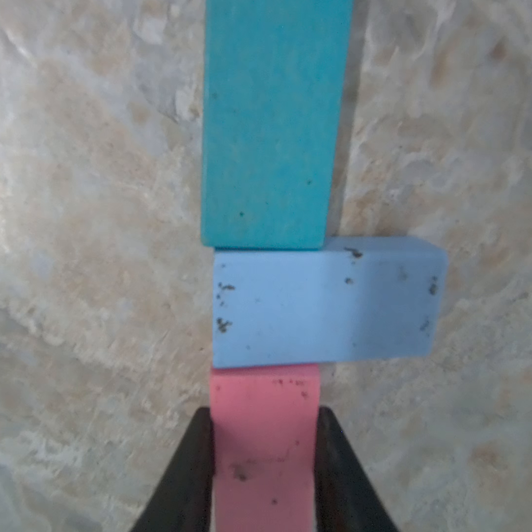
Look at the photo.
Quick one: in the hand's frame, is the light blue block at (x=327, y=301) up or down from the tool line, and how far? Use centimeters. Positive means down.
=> -3.7
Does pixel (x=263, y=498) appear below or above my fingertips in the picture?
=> below
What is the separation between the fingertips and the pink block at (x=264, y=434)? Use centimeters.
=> 0.7
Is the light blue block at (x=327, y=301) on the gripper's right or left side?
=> right
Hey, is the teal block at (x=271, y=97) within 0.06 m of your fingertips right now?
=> no
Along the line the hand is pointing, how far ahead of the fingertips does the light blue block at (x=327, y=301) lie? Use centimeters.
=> 0.6
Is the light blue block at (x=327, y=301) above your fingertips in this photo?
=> yes
